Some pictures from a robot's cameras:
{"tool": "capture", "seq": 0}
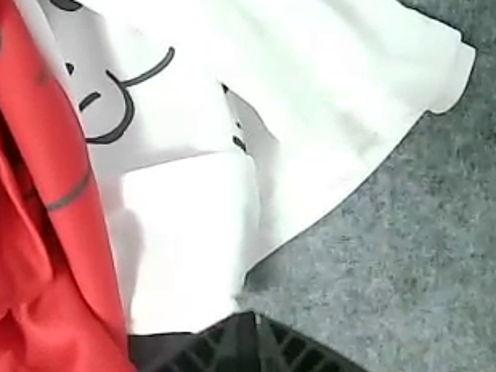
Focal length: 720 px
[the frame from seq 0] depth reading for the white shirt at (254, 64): 231 mm
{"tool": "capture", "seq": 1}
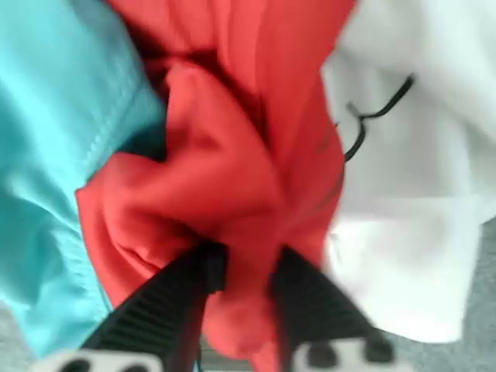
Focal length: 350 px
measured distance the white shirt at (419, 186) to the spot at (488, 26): 56 mm
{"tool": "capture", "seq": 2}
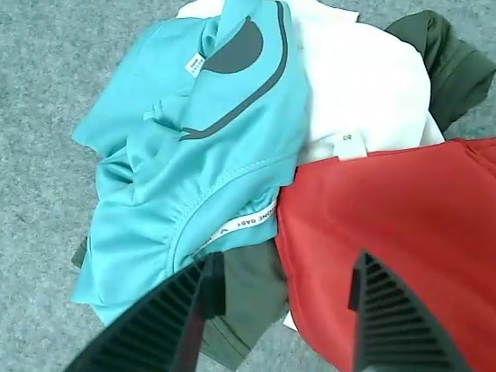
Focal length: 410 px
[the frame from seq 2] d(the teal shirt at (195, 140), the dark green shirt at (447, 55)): 181 mm
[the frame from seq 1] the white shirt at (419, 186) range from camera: 126 mm
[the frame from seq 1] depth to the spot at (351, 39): 106 mm
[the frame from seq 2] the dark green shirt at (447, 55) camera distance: 272 mm
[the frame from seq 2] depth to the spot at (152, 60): 288 mm
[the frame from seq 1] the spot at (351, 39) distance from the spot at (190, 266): 85 mm
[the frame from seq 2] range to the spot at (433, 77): 274 mm
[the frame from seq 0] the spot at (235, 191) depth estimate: 223 mm
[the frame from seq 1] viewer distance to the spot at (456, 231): 122 mm
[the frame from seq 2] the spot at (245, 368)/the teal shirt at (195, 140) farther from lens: the spot at (245, 368)
